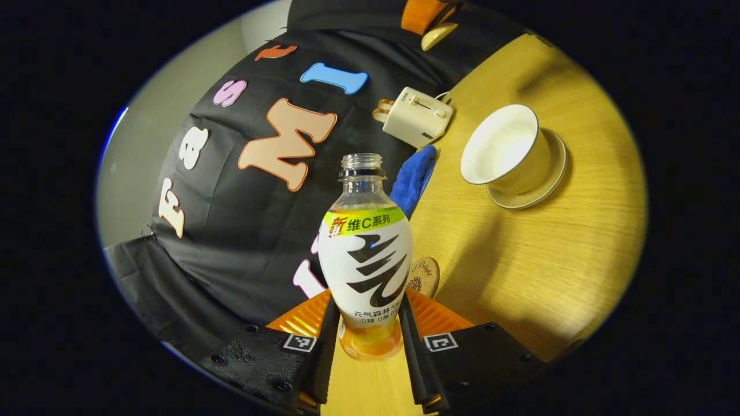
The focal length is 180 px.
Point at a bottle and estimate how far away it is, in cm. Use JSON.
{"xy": [366, 246], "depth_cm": 8.9}
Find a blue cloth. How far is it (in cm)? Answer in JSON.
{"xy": [414, 174], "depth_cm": 40.1}
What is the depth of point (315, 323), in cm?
8.4
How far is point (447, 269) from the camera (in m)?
0.152
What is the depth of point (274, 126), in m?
0.647
